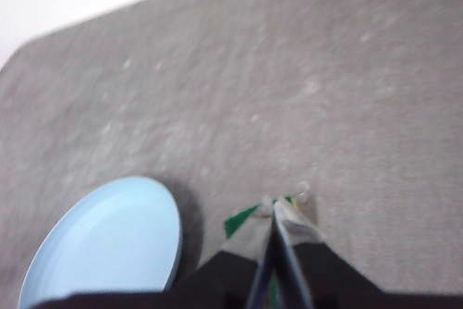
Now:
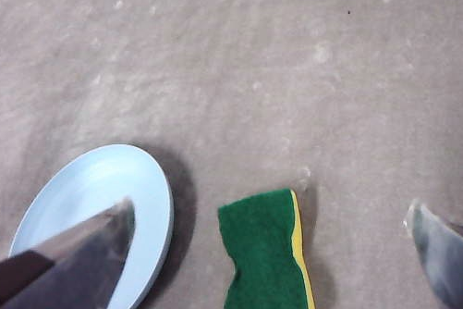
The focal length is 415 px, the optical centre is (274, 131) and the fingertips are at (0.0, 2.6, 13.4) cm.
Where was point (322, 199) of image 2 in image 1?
[321, 208]
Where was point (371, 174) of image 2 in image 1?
[363, 181]
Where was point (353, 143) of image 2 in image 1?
[346, 157]
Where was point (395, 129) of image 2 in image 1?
[382, 141]
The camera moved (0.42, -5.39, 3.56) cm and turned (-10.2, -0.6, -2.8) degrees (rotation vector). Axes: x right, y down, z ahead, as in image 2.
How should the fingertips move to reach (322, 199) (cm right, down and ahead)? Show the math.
Match in image 1: (321, 208)
Lens distortion: small
Without the rotation = (321, 208) rotated by (10.2, 0.6, 2.8) degrees = (323, 136)
Parallax in y = 136 − 199 = -63 px
Pixels from centre = 136 − 131 = 5 px
Depth = (focal length × move down − pixels from centre × move ahead) / parallax = (415 × (-5.39) − 5 × 3.56) / (-63) = (-2236.85 − 17.8) / (-63) = -2254.65 / (-63) = 35.8 cm
Right of the camera = (x − centre x) × depth / focal length = (322 − 274) × 35.8 / 415 = 4.1 cm
Down from the camera = (y − centre y) × depth / focal length = (199 − 131) × 35.8 / 415 = 5.9 cm
From the fingertips = (right, down, depth) − fingertips = (4.1, 5.9, 35.8) − (0.0, 2.6, 13.4) = (4.1, 3.3, 22.4) cm
Is that point where the fingertips would close? no
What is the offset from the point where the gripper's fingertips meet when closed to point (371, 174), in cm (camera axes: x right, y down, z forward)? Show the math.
Match in image 1: (363, 181)
Lens distortion: small
Without the rotation = (363, 181) rotated by (10.2, 0.6, 2.8) degrees = (366, 111)
Parallax in y = 111 − 174 = -63 px
Pixels from centre = 111 − 131 = -20 px
Depth = (focal length × move down − pixels from centre × move ahead) / parallax = (415 × (-5.39) − (-20) × 3.56) / (-63) = (-2236.85 − (-71.2)) / (-63) = -2165.65 / (-63) = 34.4 cm
Right of the camera = (x − centre x) × depth / focal length = (371 − 274) × 34.4 / 415 = 8.0 cm
Down from the camera = (y − centre y) × depth / focal length = (174 − 131) × 34.4 / 415 = 3.6 cm
From the fingertips = (right, down, depth) − fingertips = (8.0, 3.6, 34.4) − (0.0, 2.6, 13.4) = (8.0, 1.0, 21.0) cm
Is that point where the fingertips would close? no
